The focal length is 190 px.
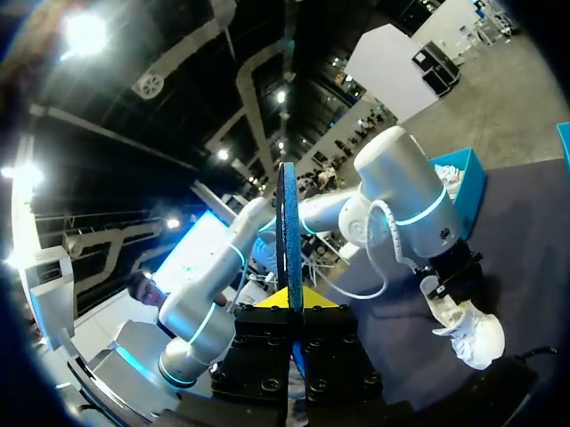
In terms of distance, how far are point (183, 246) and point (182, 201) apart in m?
5.32

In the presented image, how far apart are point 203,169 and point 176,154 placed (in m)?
1.47

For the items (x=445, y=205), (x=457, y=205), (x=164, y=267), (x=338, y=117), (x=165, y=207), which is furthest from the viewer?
(x=338, y=117)

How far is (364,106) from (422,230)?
24.615ft

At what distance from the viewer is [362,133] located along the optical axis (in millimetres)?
6467

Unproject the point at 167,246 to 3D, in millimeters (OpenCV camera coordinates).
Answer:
(-4621, 1002, 5484)

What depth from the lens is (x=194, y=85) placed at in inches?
127.26

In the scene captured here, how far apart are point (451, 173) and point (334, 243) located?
2.95 metres

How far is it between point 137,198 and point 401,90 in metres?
8.46

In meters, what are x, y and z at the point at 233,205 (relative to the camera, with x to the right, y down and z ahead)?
(-2.443, -0.527, 6.899)

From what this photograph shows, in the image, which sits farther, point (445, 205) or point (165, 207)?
point (165, 207)

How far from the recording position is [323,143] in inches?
271.94

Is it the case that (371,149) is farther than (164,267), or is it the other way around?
(164,267)

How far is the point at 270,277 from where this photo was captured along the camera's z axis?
4.04 metres

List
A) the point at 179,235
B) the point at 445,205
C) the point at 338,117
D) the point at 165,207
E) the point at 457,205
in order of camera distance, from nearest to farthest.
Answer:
the point at 445,205, the point at 457,205, the point at 165,207, the point at 179,235, the point at 338,117

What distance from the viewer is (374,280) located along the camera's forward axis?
0.71 meters

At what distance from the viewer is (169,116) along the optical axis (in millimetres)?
3374

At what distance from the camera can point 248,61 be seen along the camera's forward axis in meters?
3.75

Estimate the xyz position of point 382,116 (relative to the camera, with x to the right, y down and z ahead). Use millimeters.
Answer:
(3193, -3833, 5787)

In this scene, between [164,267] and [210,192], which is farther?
[210,192]

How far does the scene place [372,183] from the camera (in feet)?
0.76

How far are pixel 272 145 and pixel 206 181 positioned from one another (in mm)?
3020

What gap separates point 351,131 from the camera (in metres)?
6.56
